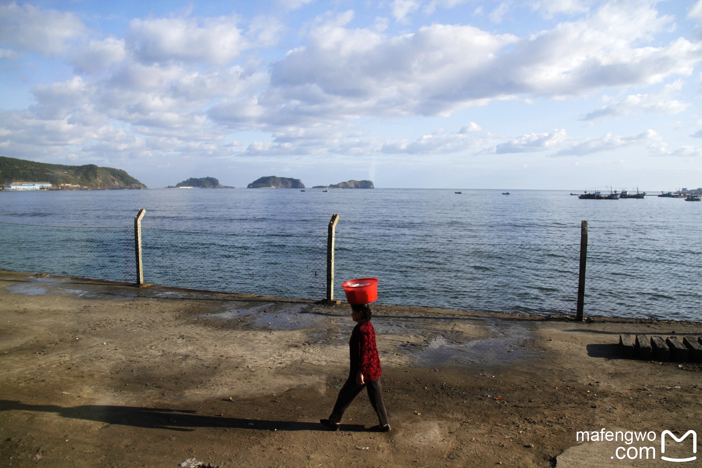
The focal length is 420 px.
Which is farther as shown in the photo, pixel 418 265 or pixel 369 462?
pixel 418 265

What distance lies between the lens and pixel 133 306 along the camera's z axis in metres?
9.46

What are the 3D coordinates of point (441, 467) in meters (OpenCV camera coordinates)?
(0.85, 2.19, 3.92)

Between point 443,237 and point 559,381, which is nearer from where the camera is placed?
point 559,381

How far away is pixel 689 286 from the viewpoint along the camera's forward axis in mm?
17156

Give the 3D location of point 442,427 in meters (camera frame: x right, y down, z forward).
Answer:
(1.01, 2.15, 4.64)

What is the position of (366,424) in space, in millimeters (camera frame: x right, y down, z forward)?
(172, 2151, 4695)

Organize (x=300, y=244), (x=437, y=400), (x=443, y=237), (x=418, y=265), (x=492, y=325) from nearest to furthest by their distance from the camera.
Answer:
(x=437, y=400), (x=492, y=325), (x=418, y=265), (x=300, y=244), (x=443, y=237)

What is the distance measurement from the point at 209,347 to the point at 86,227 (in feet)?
47.6

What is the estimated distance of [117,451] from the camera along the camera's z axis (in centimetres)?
407

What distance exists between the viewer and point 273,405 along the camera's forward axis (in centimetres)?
509

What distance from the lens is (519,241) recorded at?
33.5 meters

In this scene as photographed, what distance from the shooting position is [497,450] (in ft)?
13.8

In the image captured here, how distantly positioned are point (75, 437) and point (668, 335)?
9.26 metres

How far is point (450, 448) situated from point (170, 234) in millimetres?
31603

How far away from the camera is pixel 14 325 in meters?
7.93

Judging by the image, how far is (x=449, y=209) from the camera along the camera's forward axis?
79.4 m

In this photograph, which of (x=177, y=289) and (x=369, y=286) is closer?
(x=369, y=286)

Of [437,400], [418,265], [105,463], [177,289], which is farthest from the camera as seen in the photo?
[418,265]

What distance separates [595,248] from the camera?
26.7 m

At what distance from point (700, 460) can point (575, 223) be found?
54711 millimetres

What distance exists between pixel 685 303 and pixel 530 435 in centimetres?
1418

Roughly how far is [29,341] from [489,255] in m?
21.3
